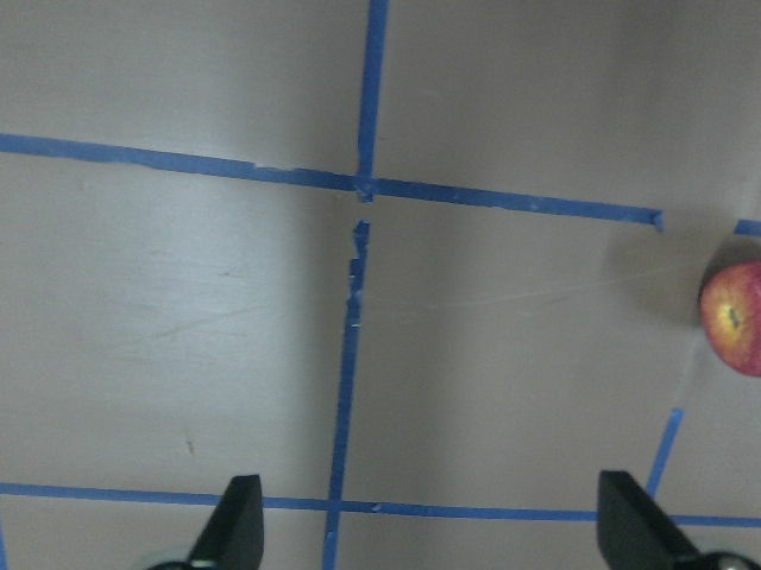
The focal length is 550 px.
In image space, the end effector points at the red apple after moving up.
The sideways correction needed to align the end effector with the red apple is 20.8 centimeters to the right.
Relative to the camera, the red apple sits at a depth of 34.9 centimeters.
